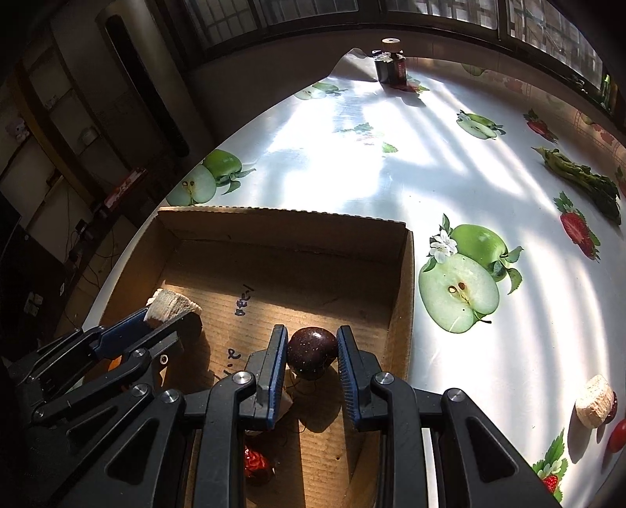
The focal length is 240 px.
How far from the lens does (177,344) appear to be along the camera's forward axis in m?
0.104

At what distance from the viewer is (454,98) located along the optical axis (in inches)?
10.86

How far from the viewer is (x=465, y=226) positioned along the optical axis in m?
0.155

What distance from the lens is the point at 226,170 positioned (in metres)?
0.238

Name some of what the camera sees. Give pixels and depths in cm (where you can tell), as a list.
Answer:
- desk (450, 187): 17.7 cm
- small red fruit (618, 435)
- pale chunk (592, 400)
- red date (256, 463): 8.9 cm
- dark plum (312, 352): 10.6 cm

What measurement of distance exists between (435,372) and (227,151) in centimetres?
28.9

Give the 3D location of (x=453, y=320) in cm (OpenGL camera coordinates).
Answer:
(8.8, -3.1, -12.5)

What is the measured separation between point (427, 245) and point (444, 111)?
26.3cm

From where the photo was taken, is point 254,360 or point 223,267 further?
point 223,267

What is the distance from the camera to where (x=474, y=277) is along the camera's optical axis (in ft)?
0.442

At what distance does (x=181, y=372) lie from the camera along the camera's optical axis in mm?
137

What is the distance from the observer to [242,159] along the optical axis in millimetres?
247

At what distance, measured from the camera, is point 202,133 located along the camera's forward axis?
1.460 metres

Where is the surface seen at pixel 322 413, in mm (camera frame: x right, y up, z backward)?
(7, -78, -114)

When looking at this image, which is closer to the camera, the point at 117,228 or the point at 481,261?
the point at 481,261

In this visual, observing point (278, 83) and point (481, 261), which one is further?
point (278, 83)

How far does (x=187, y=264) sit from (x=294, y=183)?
0.400 ft

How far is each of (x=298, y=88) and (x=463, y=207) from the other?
135.0 centimetres
